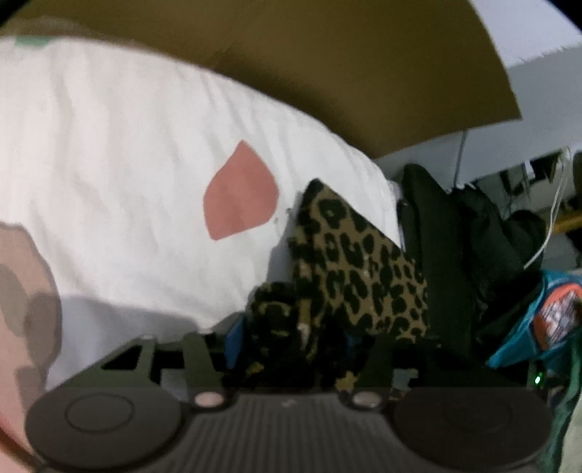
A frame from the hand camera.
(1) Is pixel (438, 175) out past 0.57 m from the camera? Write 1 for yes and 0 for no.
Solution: 0
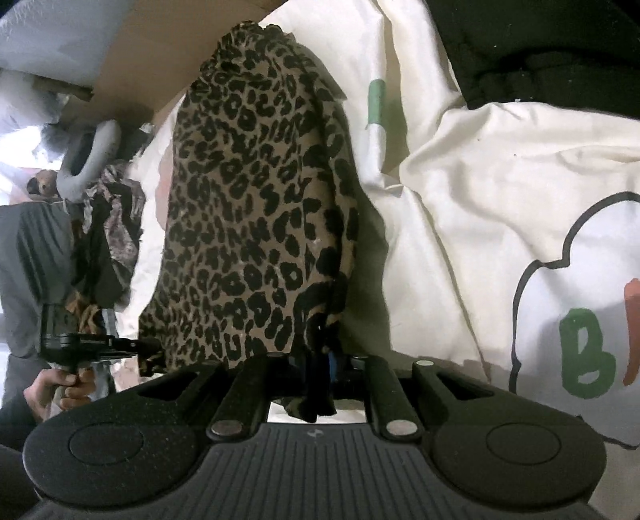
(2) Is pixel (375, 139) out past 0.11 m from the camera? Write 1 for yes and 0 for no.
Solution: 1
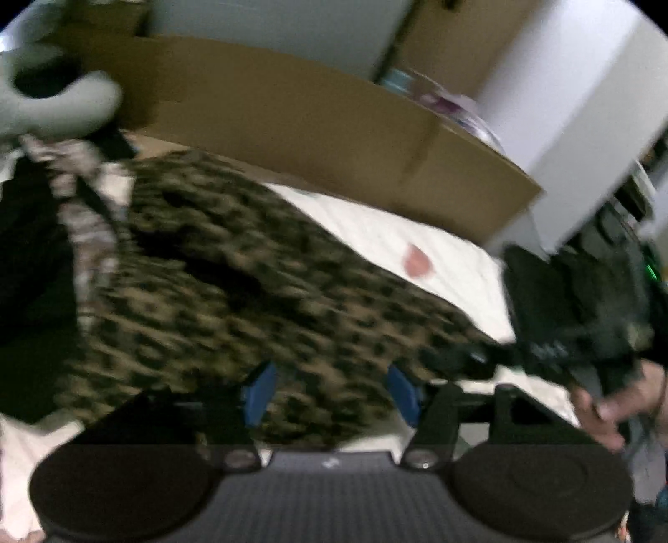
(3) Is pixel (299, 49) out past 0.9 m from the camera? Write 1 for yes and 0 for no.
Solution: 0
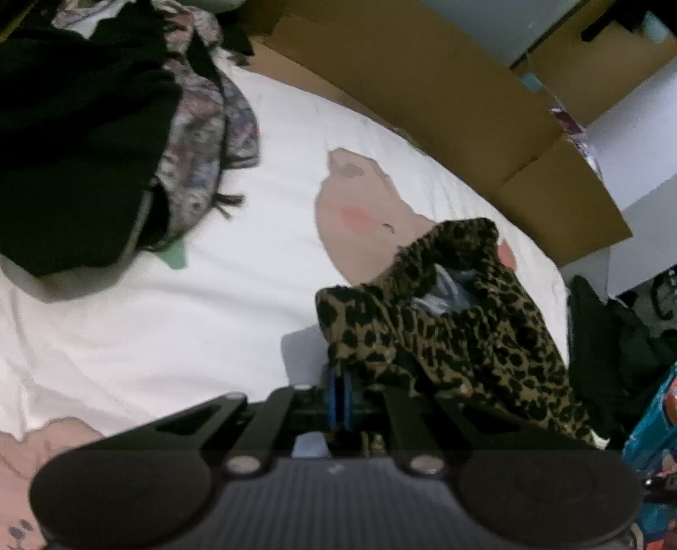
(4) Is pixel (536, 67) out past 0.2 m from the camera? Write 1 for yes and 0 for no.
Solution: 1
